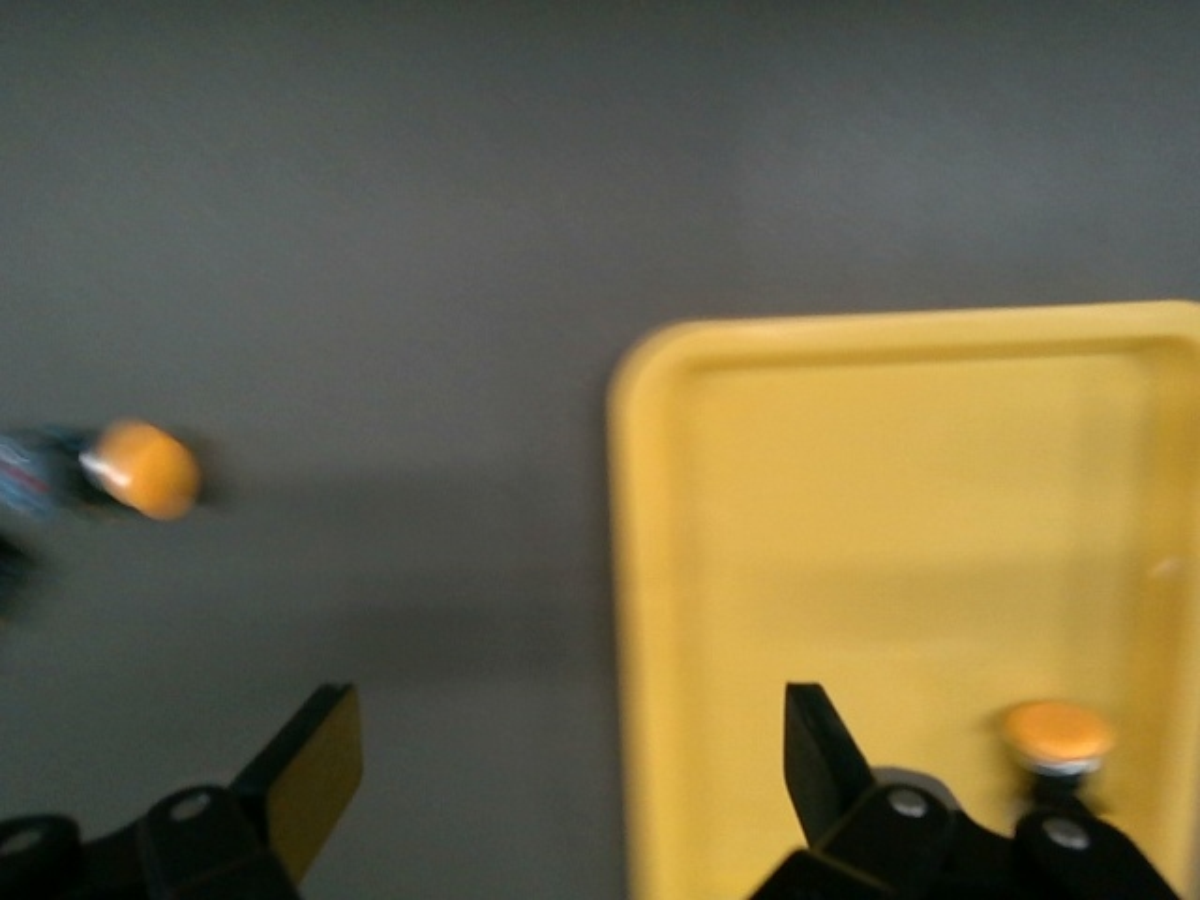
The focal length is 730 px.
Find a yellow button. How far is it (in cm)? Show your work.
Location: (1052, 732)
Opposite edges: (1058, 702), (1058, 764)
Span in pixels = 764 - 702 = 62 px
Real span ≈ 3.0 cm
Distance = focal length * real span / span in pixels = 730 * 3.0 / 62 = 35.3 cm
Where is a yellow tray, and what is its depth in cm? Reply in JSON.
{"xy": [927, 514], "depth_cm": 34.7}
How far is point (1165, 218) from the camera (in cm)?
31.7
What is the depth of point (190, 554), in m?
0.37
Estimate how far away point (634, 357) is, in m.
0.34
